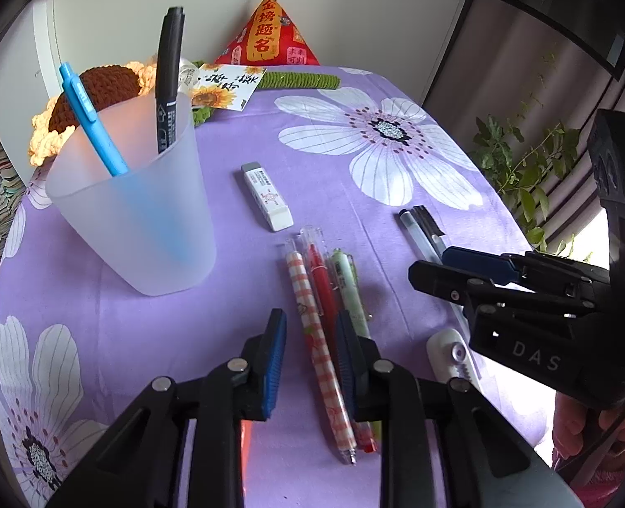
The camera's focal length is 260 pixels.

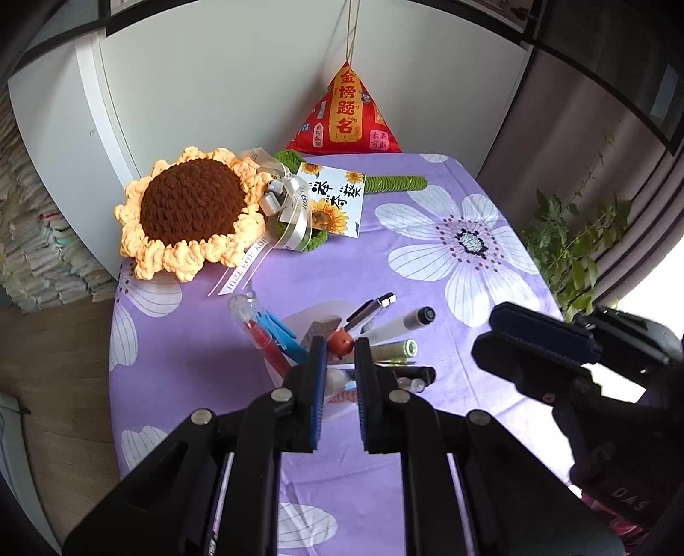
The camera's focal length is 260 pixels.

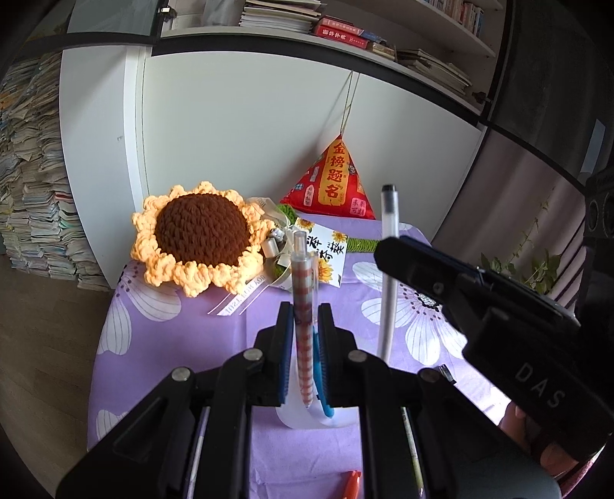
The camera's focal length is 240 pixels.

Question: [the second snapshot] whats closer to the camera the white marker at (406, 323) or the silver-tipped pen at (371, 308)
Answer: The white marker.

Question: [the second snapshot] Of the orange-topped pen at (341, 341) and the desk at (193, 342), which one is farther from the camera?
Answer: The desk.

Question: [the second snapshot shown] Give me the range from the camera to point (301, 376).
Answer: 9cm.

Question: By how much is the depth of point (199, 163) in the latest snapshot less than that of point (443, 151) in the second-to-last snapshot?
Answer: 18cm.

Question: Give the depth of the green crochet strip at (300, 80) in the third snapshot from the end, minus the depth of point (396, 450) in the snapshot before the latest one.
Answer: 21cm.

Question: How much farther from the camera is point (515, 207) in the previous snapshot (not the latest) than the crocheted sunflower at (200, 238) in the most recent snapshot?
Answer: 50cm.

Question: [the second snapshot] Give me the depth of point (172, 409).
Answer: 19cm.

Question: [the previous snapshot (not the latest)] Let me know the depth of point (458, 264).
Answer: 32cm.

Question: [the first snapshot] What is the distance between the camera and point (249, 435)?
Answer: 10cm.

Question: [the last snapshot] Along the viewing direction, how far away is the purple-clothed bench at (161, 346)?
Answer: 21cm.

